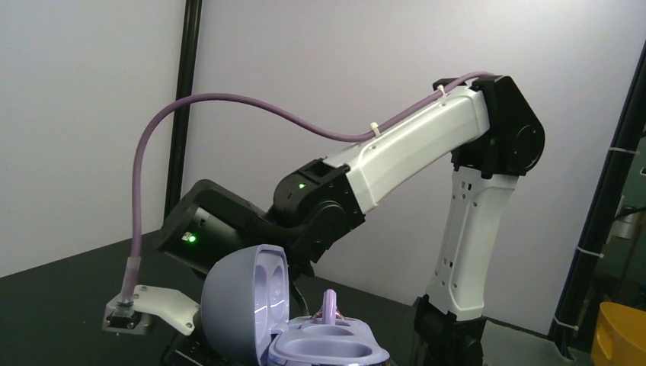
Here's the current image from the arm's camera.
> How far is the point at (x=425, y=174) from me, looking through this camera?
About 763 millimeters from the camera.
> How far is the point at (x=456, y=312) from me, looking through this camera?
About 418 millimeters from the camera.
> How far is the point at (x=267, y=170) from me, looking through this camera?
About 894 millimeters from the camera.
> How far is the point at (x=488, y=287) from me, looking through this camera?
About 749 millimeters from the camera.
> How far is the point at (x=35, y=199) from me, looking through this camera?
About 642 millimeters from the camera.
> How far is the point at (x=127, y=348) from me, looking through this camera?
About 472 millimeters from the camera.
